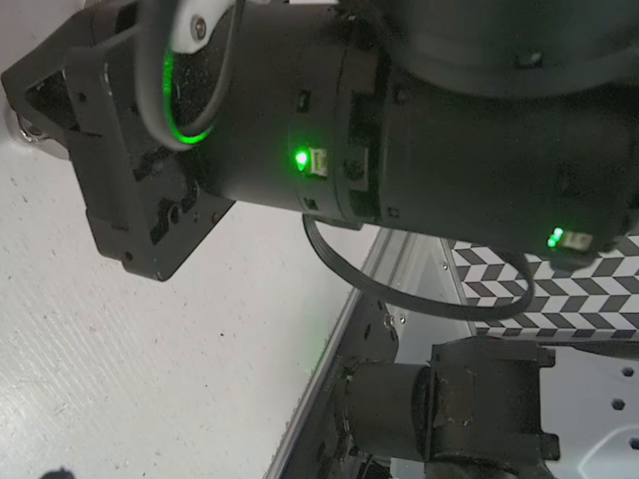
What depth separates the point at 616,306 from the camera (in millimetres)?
672

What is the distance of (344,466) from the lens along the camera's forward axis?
385mm

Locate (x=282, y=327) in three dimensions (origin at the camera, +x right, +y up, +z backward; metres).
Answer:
(-0.028, -0.055, -0.360)

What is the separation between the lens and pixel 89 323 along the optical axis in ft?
0.73

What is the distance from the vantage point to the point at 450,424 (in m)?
0.35

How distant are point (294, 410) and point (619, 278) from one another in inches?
17.34

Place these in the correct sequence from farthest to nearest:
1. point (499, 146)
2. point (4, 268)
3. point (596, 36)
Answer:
point (4, 268) → point (499, 146) → point (596, 36)

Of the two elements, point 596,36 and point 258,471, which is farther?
point 258,471

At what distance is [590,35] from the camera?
0.305ft

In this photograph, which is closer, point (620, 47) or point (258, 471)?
point (620, 47)

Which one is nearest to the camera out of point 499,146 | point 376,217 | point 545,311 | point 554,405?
point 499,146

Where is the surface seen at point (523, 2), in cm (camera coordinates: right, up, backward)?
(3.2, 3.6, -8.8)

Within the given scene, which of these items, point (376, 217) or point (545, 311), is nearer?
point (376, 217)

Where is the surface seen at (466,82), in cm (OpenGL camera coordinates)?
(2.7, 2.8, -10.4)

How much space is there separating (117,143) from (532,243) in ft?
0.32

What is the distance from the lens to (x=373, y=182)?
5.16 inches

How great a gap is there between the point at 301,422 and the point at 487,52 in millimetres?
311

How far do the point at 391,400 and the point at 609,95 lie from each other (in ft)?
0.97

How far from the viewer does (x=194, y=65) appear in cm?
13.4

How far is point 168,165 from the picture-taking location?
0.450 feet

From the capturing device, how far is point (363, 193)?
0.437ft

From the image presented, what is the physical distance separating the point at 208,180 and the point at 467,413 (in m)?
0.26

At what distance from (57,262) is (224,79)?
127mm
